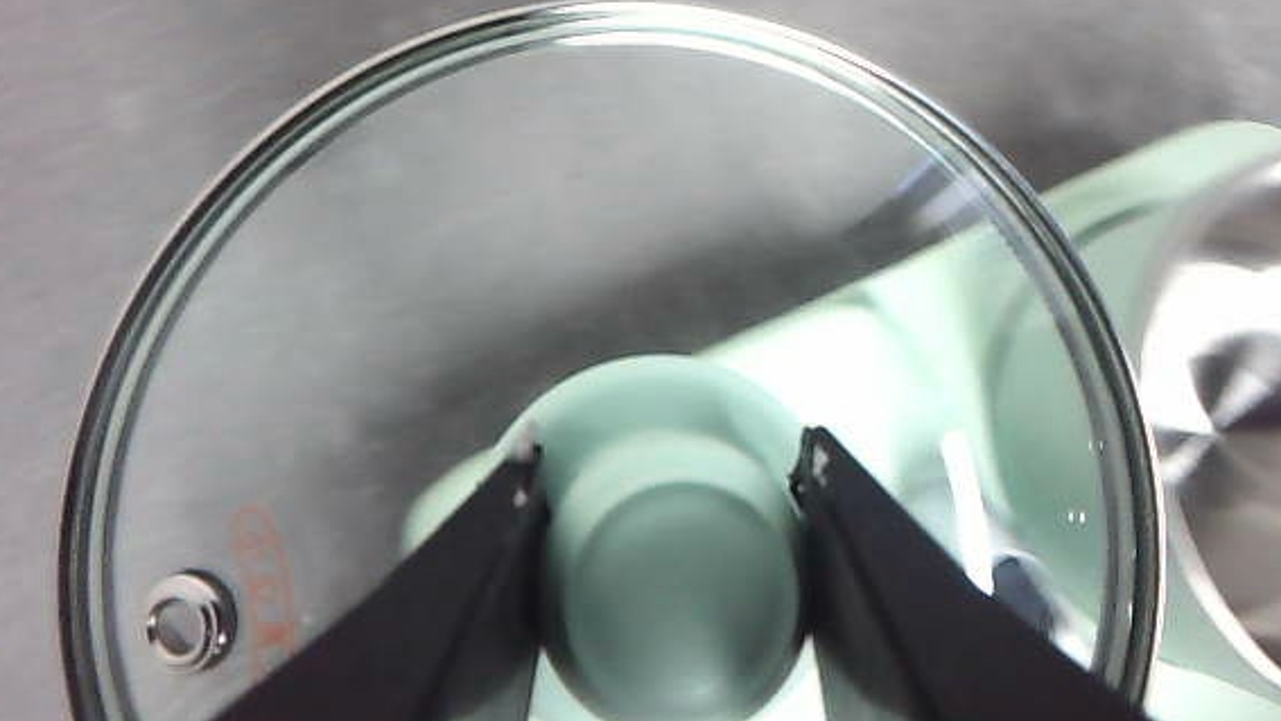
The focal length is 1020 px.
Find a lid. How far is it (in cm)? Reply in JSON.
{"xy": [552, 190], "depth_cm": 39.7}
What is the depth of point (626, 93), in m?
0.409
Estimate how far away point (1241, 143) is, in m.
0.379
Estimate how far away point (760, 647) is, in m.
0.100
